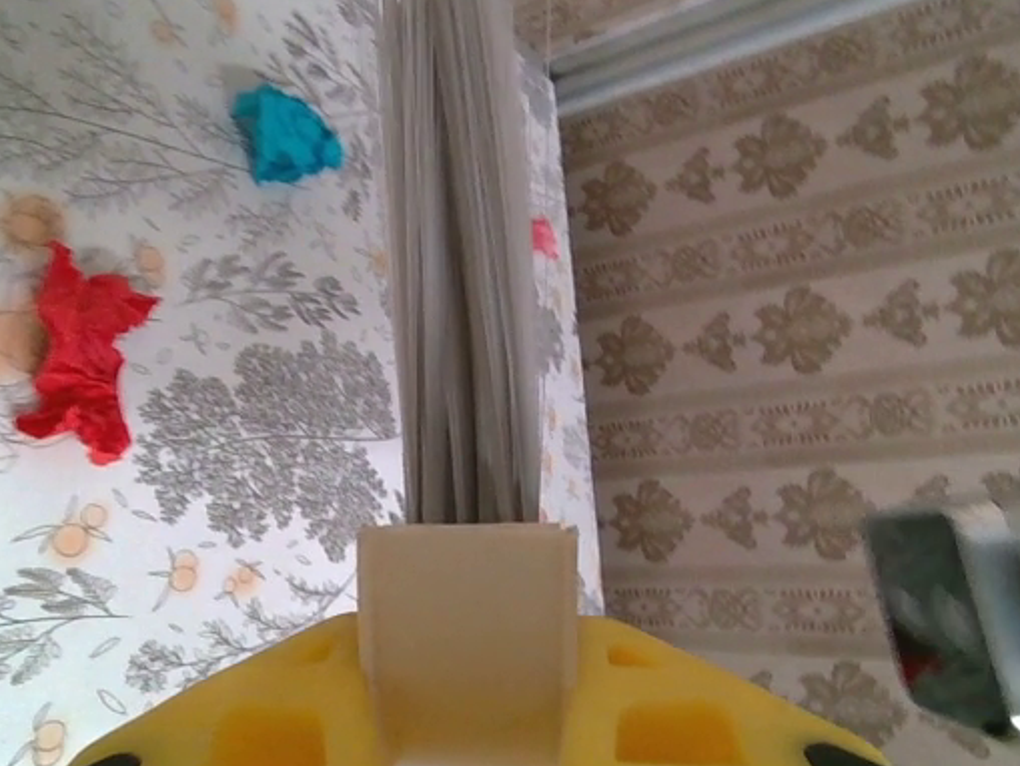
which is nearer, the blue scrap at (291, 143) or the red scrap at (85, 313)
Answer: The closer one is the red scrap.
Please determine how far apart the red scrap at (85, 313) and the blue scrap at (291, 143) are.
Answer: Straight line: 138 mm.
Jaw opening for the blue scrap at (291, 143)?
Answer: About 37 mm, judging by the image.
